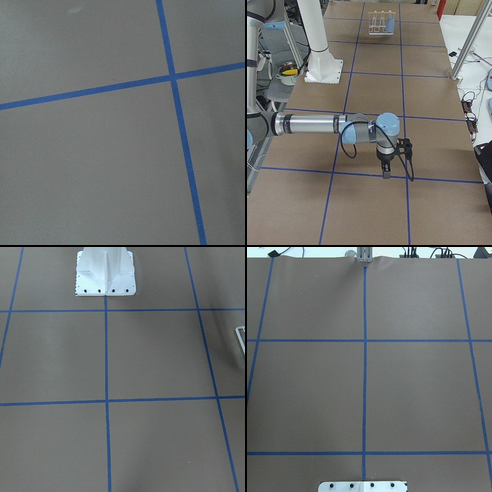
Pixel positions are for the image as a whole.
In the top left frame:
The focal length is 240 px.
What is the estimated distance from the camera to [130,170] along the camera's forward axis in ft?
1.261

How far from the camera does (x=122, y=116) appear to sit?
391 millimetres

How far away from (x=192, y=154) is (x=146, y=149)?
0.240 ft

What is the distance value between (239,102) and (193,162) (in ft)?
0.399

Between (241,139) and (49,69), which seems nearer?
(241,139)

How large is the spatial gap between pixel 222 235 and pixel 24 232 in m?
0.317

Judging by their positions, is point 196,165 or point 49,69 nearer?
point 196,165

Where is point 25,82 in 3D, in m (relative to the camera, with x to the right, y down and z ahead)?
(-0.165, -0.068, 0.405)

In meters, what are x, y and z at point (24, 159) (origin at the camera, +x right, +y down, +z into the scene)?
(-0.164, 0.062, 0.396)

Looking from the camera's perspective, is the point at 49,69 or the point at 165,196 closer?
the point at 165,196

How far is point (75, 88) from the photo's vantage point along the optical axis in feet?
1.310

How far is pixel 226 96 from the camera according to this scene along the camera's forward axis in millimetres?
383

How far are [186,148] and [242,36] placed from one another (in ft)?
0.675

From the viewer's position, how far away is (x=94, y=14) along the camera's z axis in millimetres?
406

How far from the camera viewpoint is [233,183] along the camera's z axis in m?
0.373

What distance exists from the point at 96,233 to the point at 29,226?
0.110m

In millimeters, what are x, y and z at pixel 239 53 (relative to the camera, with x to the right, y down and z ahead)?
(192, -113, 387)

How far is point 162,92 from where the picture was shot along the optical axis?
39.0 cm

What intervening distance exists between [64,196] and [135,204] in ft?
0.382

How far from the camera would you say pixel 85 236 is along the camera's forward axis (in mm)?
381

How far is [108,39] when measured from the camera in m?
0.402
